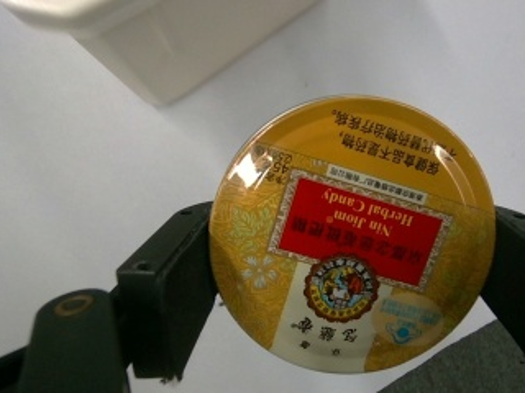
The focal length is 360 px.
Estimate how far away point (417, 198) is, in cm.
8.2
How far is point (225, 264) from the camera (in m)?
0.09
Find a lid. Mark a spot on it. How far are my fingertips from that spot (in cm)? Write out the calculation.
Where the fingertips would meet: pixel (339, 223), depth: about 11.2 cm
Lid: pixel (353, 216), depth: about 8.2 cm
Ahead = object depth - fingertip depth = 8.2 - 11.2 = -3.0 cm
Right of the fingertips: about 0.1 cm
Down from the fingertips: about -0.4 cm
Distance = sqrt(ahead^2 + right^2 + down^2) = sqrt((-3.0)^2 + 0.1^2 + (-0.4)^2) = 3.0 cm
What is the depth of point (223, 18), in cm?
18.0
